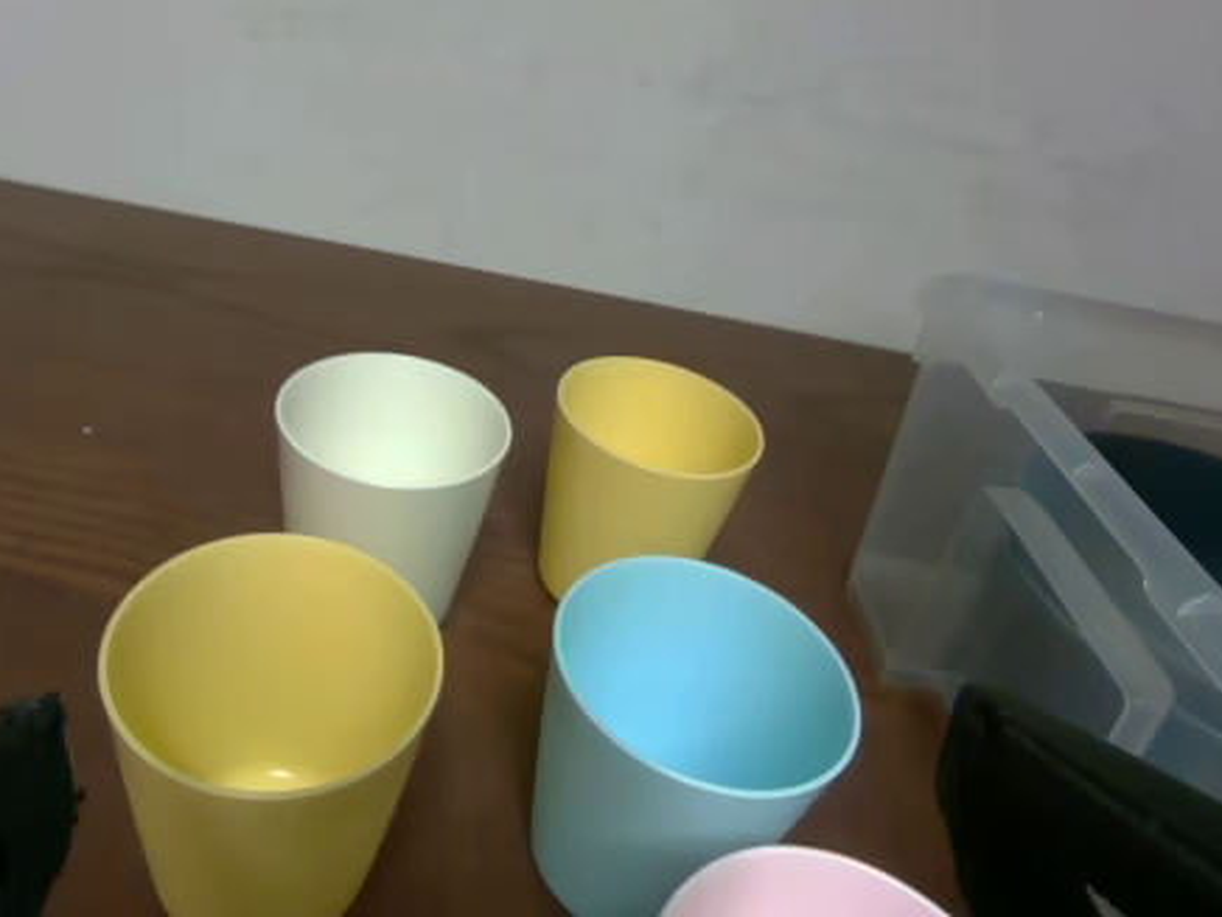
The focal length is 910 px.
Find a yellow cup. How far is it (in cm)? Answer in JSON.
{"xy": [660, 436], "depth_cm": 35.8}
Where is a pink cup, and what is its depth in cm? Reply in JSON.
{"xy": [791, 873], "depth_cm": 20.2}
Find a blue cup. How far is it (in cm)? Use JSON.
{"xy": [702, 708], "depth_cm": 27.1}
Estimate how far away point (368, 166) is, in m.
0.569
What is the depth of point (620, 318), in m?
0.582
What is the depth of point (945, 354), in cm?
29.8
